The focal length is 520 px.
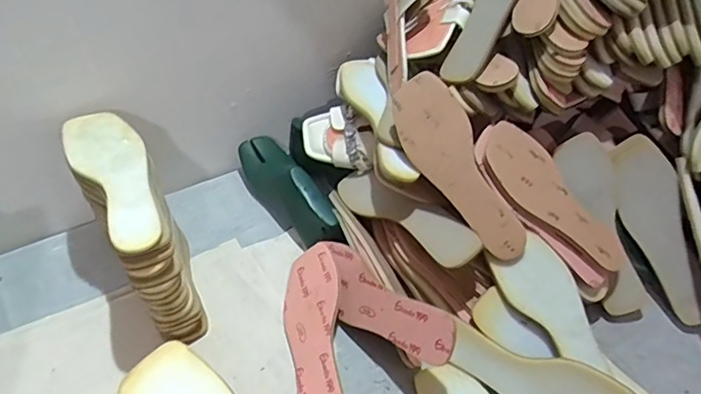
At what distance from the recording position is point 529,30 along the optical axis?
0.613 meters

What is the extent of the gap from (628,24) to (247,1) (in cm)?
47.0

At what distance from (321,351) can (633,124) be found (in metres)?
0.547

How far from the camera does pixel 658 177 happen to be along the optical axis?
677mm

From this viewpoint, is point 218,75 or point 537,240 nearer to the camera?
point 537,240

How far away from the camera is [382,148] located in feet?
2.130

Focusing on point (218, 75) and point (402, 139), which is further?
point (218, 75)

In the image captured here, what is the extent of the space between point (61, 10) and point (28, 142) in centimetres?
17.2

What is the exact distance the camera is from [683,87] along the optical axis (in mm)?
684

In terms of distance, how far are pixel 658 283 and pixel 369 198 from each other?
395mm

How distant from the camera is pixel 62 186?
71.6 centimetres

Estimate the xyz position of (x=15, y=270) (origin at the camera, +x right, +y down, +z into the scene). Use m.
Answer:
(-0.456, 0.100, 0.712)

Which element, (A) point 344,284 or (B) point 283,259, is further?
(B) point 283,259

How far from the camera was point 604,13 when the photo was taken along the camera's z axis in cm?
61.4

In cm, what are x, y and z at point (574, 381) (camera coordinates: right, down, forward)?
(24.9, 20.5, 58.0)

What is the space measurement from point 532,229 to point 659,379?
242 mm

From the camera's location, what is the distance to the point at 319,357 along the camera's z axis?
2.016ft

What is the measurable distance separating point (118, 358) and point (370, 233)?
13.88 inches

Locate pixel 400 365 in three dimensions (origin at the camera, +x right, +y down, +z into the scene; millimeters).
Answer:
(60, 202, 626)

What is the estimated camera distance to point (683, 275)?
0.671 meters

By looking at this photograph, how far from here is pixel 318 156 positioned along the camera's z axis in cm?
76.3
